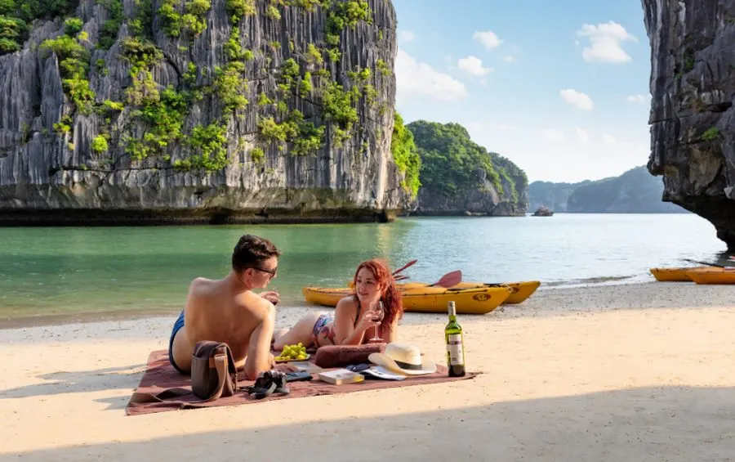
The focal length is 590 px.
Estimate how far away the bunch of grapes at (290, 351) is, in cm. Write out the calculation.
Edge pixels: (275, 358), (308, 354)
True size ≈ 35.7 cm
Size in the image = √((308 - 275)² + (358 - 354)²) = 33 px
Distance = focal length × true size / size in the image = 590 × 35.7 / 33 = 638.3 cm
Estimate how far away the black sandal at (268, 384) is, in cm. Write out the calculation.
Edge pixels: (248, 389), (287, 383)
True size ≈ 32.2 cm
Size in the image = √((287 - 248)² + (389 - 383)²) = 39 px
Distance = focal length × true size / size in the image = 590 × 32.2 / 39 = 487.1 cm
